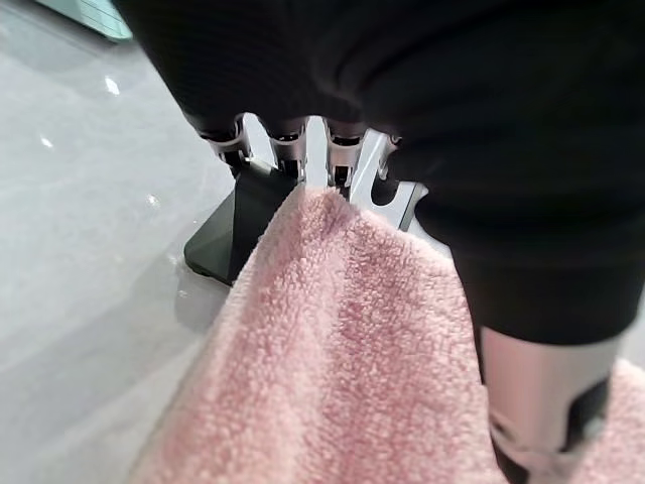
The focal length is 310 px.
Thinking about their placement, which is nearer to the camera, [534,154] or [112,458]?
[534,154]

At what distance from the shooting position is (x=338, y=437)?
0.429 ft

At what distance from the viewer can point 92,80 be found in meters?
0.270

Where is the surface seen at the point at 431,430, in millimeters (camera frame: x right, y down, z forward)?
(47, 77, 144)

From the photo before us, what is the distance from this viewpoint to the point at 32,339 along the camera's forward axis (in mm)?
166

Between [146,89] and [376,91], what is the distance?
0.980ft

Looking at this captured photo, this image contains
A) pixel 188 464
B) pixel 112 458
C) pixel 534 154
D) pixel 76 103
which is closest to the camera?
pixel 534 154

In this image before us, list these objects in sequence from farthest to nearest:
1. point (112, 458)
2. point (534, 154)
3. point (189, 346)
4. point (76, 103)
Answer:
point (76, 103) → point (189, 346) → point (112, 458) → point (534, 154)

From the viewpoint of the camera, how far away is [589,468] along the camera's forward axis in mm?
138

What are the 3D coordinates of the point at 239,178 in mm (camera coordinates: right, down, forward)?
(-44, -40, 158)

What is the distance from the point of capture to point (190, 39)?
7.0 centimetres

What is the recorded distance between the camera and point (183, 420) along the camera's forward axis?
3.75 inches

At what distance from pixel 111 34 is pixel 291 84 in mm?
331

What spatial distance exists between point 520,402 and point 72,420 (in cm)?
19.0

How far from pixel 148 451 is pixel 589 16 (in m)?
0.132

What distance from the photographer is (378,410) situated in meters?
0.141

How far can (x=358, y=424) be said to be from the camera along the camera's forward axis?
137 millimetres

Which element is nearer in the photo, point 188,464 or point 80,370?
point 188,464

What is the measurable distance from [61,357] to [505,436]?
0.659 feet

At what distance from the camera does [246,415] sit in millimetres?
105

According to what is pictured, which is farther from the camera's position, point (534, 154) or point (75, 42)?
point (75, 42)

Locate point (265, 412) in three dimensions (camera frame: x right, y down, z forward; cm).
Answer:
(-2.2, 5.3, 11.1)

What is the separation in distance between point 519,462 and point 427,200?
6.8 cm
